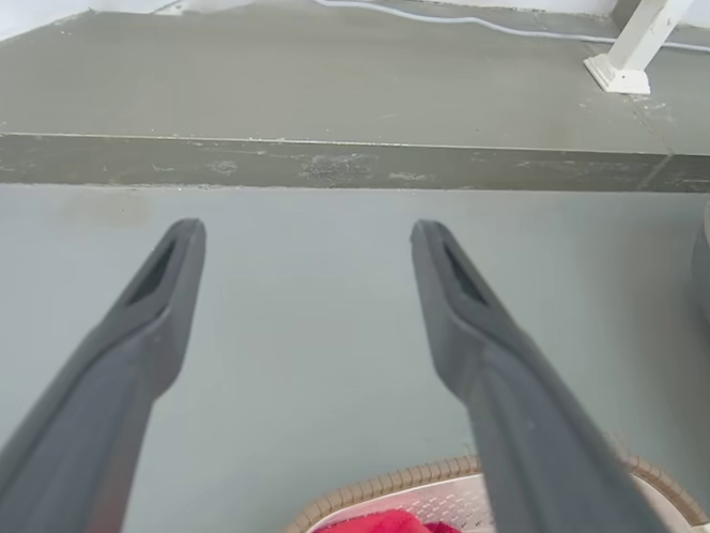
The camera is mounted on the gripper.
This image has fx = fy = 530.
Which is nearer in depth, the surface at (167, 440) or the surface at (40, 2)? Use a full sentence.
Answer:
Weighing the surface at (167, 440) against the surface at (40, 2) for camera distance, the nearer is the surface at (167, 440).
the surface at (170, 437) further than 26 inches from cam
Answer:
No
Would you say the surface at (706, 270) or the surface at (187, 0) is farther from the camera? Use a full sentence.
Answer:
Measured from the camera, the farther of the surface at (706, 270) and the surface at (187, 0) is the surface at (187, 0).
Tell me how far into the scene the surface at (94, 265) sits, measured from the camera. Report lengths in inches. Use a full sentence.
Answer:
Measured from the camera, the surface at (94, 265) is 20.0 inches away.
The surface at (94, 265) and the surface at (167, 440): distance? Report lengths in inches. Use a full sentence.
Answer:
Measured point to point, the surface at (94, 265) and the surface at (167, 440) are 7.6 inches apart.
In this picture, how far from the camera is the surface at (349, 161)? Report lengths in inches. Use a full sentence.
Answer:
The z-distance from the camera to the surface at (349, 161) is 23.6 inches.
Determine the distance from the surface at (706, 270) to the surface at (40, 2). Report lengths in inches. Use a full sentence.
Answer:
Between the surface at (706, 270) and the surface at (40, 2), the distance is 31.8 inches.
